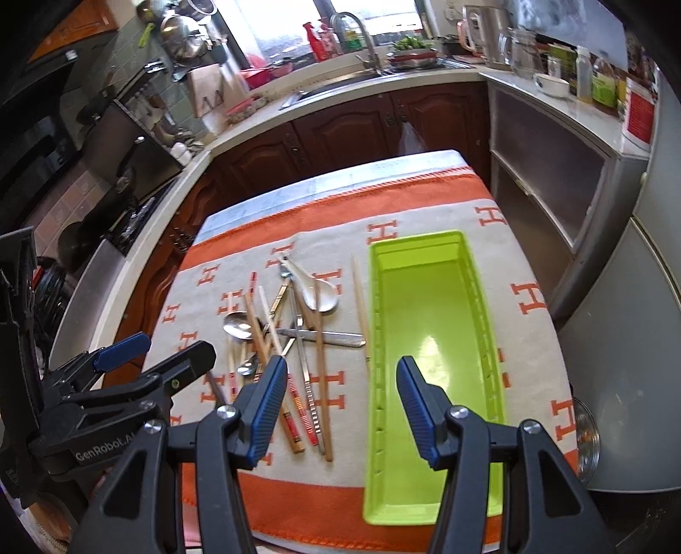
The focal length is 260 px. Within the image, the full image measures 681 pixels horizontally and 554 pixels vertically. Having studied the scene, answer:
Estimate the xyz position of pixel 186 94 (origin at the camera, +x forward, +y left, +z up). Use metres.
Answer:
(0.715, 0.664, 0.852)

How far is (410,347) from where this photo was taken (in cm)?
27.2

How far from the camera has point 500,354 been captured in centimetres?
23.3

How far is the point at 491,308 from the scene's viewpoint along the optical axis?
26.5cm

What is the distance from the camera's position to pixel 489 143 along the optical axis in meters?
0.808

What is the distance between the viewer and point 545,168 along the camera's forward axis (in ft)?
1.628

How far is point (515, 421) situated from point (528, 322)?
11.2 centimetres

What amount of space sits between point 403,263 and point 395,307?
6.3 centimetres

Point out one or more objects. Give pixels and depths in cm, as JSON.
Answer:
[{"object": "cloth-covered table", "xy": [505, 264], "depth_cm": 28.7}, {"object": "stove", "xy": [128, 222], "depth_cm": 65.4}]

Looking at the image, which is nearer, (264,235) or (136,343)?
(136,343)

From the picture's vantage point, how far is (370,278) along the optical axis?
28.3 cm

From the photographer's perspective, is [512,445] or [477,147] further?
[477,147]

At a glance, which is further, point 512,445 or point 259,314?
point 259,314

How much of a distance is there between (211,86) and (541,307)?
1393mm

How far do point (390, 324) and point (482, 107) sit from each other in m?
0.952

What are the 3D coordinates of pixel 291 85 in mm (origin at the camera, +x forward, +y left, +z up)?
(1032, 265, 1101)

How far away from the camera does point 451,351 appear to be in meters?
0.253

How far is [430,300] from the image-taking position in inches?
11.63
